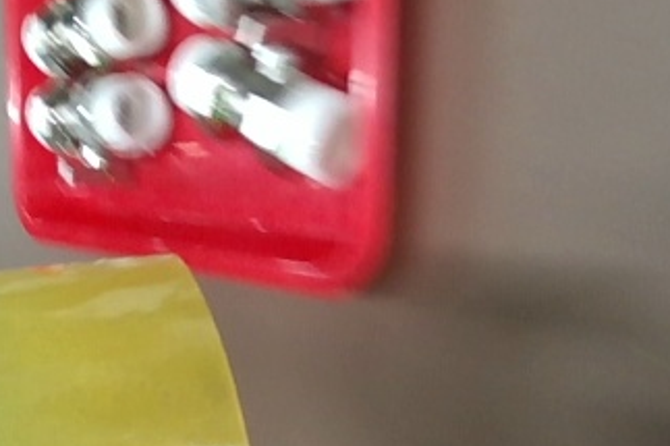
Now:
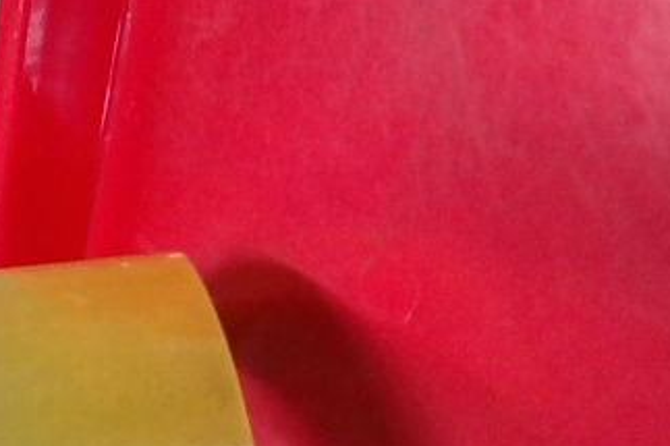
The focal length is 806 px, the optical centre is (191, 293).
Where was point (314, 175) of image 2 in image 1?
out of view
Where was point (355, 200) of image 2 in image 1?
out of view
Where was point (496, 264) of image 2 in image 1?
out of view
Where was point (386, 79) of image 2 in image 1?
out of view
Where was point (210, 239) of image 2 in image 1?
out of view
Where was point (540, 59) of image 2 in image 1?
out of view
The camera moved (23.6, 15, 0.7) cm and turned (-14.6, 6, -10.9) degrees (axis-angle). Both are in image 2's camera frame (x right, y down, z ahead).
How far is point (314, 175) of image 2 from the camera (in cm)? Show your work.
Match in image 1: out of view, so can't triangulate
Depth by eye ≈ 19.4 cm
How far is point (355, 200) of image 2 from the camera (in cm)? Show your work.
Match in image 1: out of view, so can't triangulate
Depth by eye ≈ 18.7 cm
